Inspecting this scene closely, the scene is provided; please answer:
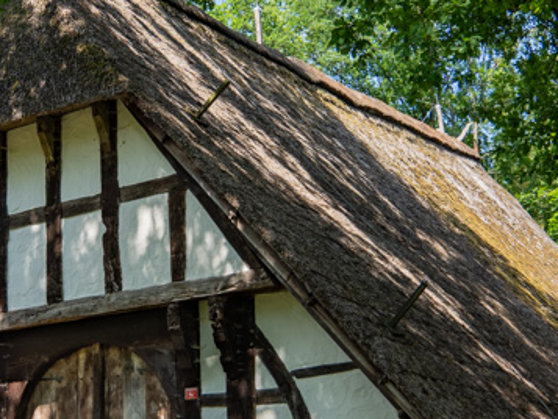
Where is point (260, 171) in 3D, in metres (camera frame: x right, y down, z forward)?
(-0.21, -0.40, 11.73)

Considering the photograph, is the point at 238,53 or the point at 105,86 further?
the point at 238,53

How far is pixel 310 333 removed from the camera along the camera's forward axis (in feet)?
33.9

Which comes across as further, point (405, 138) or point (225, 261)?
point (405, 138)

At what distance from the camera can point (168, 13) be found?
16.2 meters

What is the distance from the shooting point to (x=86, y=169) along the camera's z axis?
466 inches

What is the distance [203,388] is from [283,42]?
91.4 feet

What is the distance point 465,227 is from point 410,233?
12.2ft

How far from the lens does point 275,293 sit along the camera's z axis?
34.7 feet

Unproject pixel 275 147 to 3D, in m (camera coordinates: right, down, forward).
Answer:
(-0.05, -0.72, 13.09)

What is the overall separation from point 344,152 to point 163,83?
4652 millimetres

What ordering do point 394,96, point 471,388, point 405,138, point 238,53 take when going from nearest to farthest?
point 471,388 → point 238,53 → point 405,138 → point 394,96

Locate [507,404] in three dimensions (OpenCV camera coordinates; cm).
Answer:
(209, 181, 1067)

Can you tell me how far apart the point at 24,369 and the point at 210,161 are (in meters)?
3.30

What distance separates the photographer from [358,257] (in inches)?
452

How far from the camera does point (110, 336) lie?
37.7 ft

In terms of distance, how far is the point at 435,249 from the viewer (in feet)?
47.7

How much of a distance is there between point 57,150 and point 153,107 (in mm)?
1680

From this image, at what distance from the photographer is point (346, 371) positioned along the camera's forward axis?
33.1 ft

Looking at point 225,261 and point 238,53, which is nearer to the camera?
point 225,261

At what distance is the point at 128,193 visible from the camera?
11485mm

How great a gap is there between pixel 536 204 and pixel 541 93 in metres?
21.0

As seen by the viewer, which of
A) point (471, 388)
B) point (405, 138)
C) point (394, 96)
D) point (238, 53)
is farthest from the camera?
point (394, 96)
